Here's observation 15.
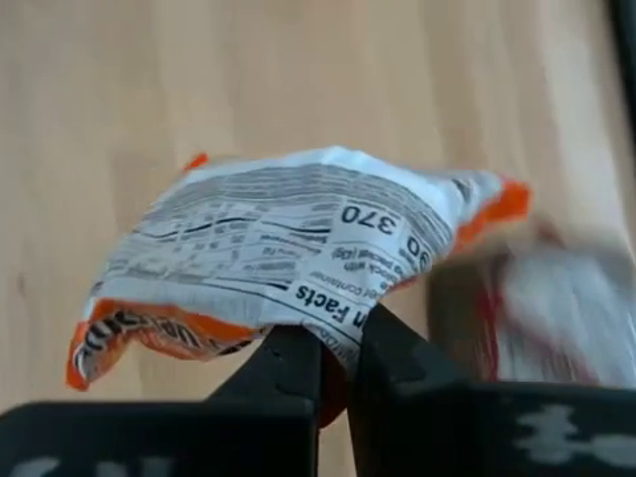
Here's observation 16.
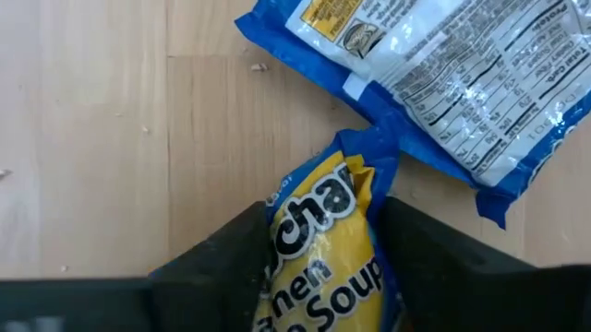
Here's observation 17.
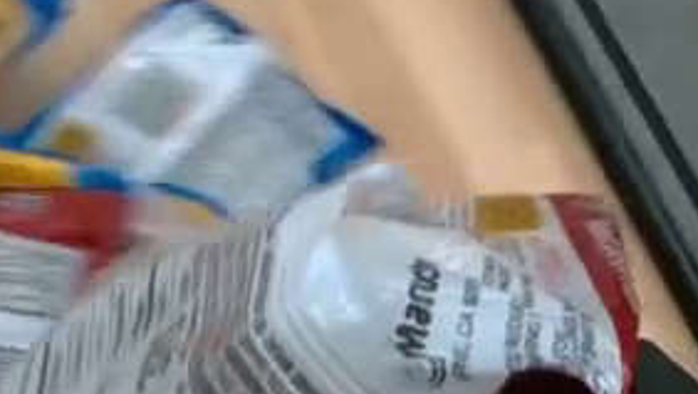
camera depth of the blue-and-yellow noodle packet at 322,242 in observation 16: 88 mm
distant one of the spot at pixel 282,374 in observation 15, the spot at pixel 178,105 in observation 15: The spot at pixel 178,105 in observation 15
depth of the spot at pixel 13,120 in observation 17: 352 mm
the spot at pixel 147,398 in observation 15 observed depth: 292 mm
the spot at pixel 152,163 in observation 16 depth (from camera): 117 mm
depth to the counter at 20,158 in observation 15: 275 mm
